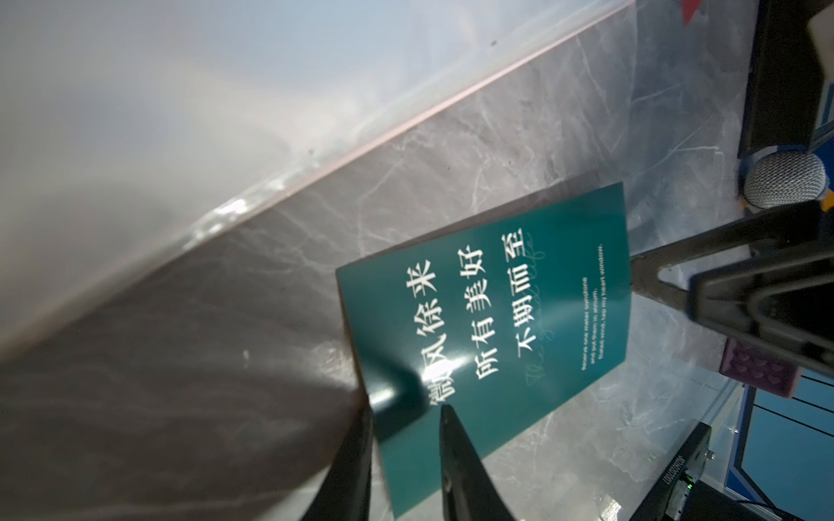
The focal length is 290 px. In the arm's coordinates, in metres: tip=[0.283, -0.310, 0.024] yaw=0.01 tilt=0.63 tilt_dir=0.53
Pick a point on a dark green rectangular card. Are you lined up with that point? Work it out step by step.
Dark green rectangular card: pixel (488, 315)
Spot straight below the gripper: (399, 411)
Offset right in the image ≈ 0.038 m
Offset up in the image ≈ 0.026 m
Image right, in the arm's axes = (cos(yaw), sin(yaw)) = (cos(0.01), sin(0.01)) = (1.000, 0.010)
Image up, in the arm's axes = (-sin(yaw), cos(yaw)) = (-0.010, 1.000)
Move = offset right · image right + offset up · image up = 0.038 · (1.000, 0.010) + 0.026 · (-0.010, 1.000) = (0.038, 0.026) m
Goal = tip + move = (0.283, -0.310) + (0.038, 0.026) = (0.321, -0.284) m
Distance to move = √(0.038² + 0.026²) = 0.046 m
Lined up (within 0.02 m)? 0.046 ≥ 0.02, so no
